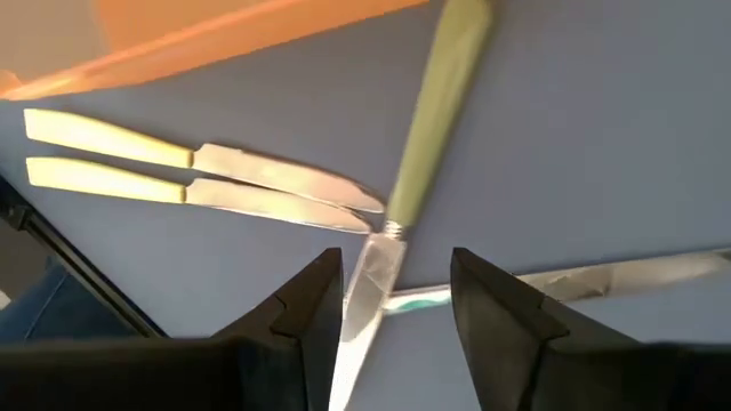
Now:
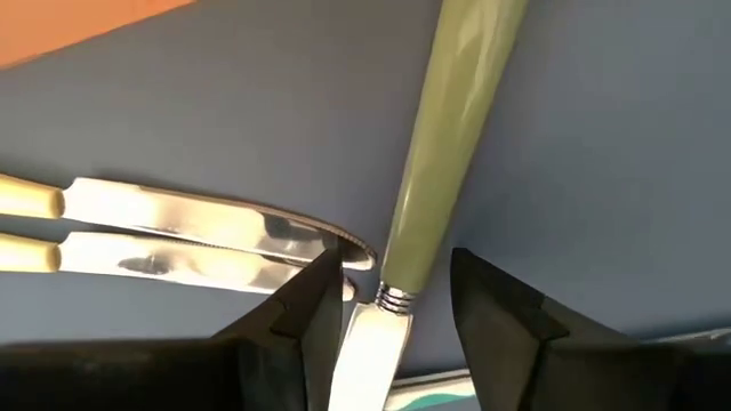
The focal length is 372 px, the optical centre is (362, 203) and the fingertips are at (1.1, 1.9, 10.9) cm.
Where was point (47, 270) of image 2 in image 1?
[179, 201]
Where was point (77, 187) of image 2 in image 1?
[203, 150]
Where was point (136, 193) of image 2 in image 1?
[240, 155]
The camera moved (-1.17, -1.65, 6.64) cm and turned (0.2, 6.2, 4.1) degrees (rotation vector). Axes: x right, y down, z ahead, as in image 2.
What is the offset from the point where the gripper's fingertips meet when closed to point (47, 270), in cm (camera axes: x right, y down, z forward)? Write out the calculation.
Same point in image 1: (179, 201)
Lens distortion: small
Corrected for the turn = (179, 201) rotated by (-0.2, -6.2, -4.1) degrees = (126, 218)
Disparity in x = 126 - 47 = 79 px
Pixels from centre = 126 - 362 = -236 px
Depth = (focal length * move right - pixels from centre * move ahead) / disparity = (372 * (-1.17) - (-236) * 6.64) / 79 = (-435.24 - (-1567.04)) / 79 = 1131.8 / 79 = 14.3 cm
Right of the camera ≈ -12.3 cm
Down from the camera ≈ 2.6 cm
From the fingertips = (right, down, depth) - fingertips = (-12.3, 2.6, 14.3) - (1.1, 1.9, 10.9) = (-13.4, 0.7, 3.4) cm
Is that point where the fingertips would close? no
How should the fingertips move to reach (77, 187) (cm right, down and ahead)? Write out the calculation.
Same point in image 1: (203, 150)
Lens distortion: small
Corrected for the turn = (203, 150) rotated by (-0.2, -6.2, -4.1) degrees = (149, 162)
Disparity in x = 149 - 77 = 72 px
Pixels from centre = 149 - 362 = -213 px
Depth = (focal length * move right - pixels from centre * move ahead) / disparity = (372 * (-1.17) - (-213) * 6.64) / 72 = (-435.24 - (-1414.32)) / 72 = 979.08 / 72 = 13.6 cm
Right of the camera ≈ -10.6 cm
Down from the camera ≈ -0.6 cm
From the fingertips = (right, down, depth) - fingertips = (-10.6, -0.6, 13.6) - (1.1, 1.9, 10.9) = (-11.7, -2.5, 2.7) cm
Is that point where the fingertips would close? no
